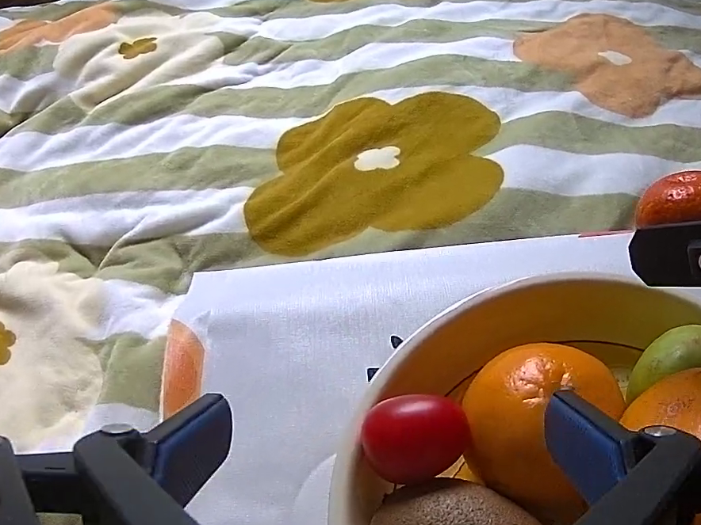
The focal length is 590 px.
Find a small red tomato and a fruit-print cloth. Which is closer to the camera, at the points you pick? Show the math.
Small red tomato: pixel (415, 436), depth ≈ 18.8 cm
Fruit-print cloth: pixel (279, 337), depth ≈ 27.0 cm
Compare the depths: 18.8 < 27.0
Answer: small red tomato
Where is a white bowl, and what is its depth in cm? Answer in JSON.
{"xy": [481, 302], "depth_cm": 23.5}
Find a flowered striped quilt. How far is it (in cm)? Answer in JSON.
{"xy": [382, 100], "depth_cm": 69.6}
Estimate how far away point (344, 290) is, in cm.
29.3
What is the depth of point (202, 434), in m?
0.13
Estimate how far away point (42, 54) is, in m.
0.79
